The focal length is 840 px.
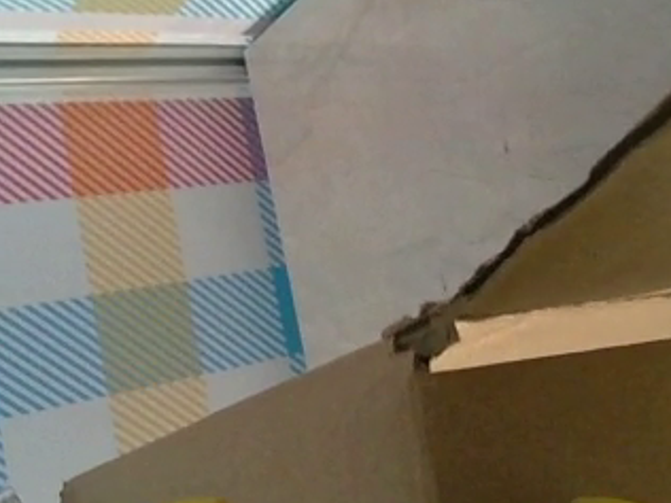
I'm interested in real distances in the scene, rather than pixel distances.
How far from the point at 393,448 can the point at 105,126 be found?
0.717 metres

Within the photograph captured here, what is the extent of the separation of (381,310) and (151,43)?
33.4cm

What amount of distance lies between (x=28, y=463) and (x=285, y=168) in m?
0.321

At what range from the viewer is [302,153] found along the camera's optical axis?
71.5 cm

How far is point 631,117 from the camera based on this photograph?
0.417 m

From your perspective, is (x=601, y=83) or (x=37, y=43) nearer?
(x=601, y=83)

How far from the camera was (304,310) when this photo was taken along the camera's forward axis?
0.746 metres

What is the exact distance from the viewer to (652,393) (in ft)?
0.387

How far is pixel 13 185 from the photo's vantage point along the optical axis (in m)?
0.721

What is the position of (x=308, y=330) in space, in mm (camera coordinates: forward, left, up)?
(743, 22, -69)

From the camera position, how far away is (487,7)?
19.53 inches

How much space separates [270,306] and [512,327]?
732 mm

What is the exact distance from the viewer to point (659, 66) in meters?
0.398

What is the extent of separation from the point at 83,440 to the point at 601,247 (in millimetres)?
690

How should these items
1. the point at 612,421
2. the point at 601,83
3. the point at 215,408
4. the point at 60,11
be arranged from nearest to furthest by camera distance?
the point at 612,421, the point at 601,83, the point at 60,11, the point at 215,408

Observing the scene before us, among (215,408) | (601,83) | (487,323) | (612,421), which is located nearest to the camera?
(487,323)

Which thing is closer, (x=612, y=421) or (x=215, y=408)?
(x=612, y=421)

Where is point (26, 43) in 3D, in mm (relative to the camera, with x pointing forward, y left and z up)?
(716, 261, 177)

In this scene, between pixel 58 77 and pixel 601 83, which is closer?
pixel 601 83

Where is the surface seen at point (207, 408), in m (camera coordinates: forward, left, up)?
(0.769, 0.115, -0.142)

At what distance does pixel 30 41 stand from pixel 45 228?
158mm

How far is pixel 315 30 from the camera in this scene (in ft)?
2.202

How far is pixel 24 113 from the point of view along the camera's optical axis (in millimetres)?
736
